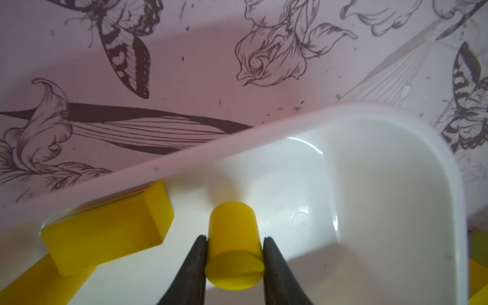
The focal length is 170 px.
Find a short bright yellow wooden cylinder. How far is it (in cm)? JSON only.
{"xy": [232, 227], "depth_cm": 9.0}
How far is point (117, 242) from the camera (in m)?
0.092
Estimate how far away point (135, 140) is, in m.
0.114
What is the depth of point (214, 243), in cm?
8.5
